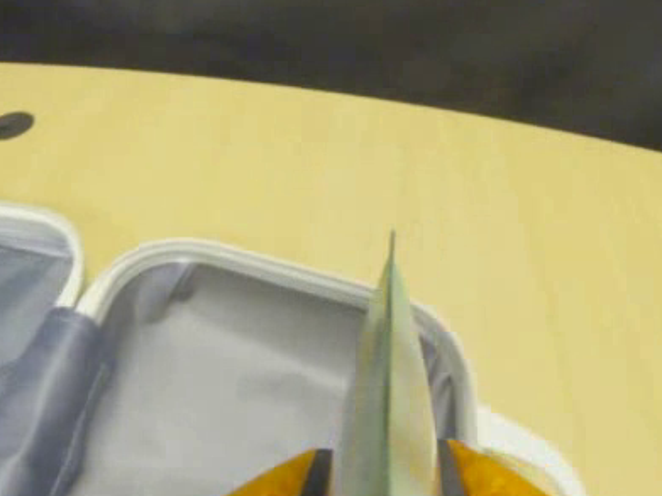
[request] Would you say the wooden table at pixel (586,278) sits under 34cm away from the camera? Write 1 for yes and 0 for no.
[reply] 0
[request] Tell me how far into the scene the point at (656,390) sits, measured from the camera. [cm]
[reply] ~38.1cm
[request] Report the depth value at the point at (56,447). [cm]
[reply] ~24.9cm
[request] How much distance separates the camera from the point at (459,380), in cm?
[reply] ~28.7cm
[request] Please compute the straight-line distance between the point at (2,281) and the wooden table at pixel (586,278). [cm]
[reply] ~49.8cm
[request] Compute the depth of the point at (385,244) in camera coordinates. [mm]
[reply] ~480mm
